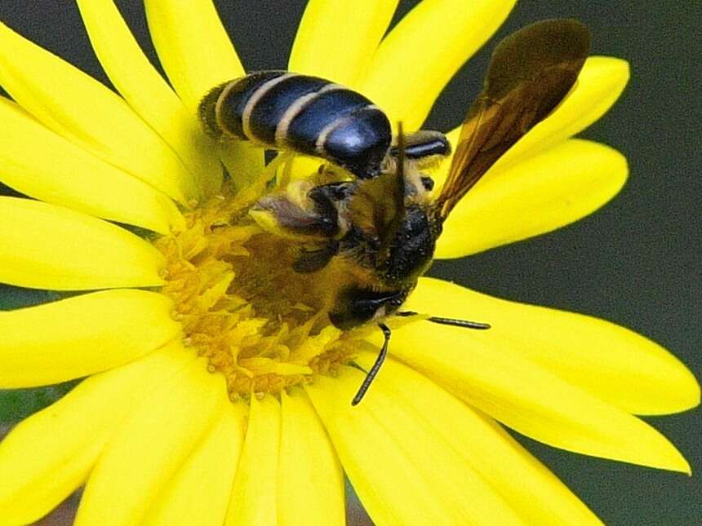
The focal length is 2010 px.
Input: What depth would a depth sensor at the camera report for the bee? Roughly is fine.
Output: Roughly 0.06 metres from the viewpoint.
